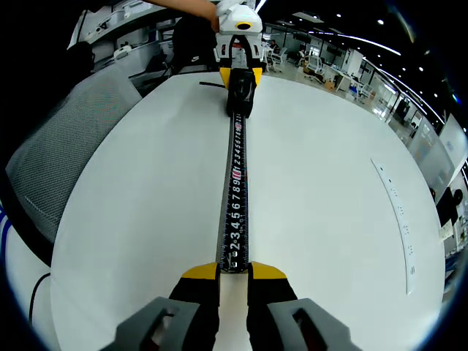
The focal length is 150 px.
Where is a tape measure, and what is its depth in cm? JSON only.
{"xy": [232, 251], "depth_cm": 11.9}
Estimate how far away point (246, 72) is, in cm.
20.0
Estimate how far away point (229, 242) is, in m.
0.125
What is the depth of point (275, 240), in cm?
14.2
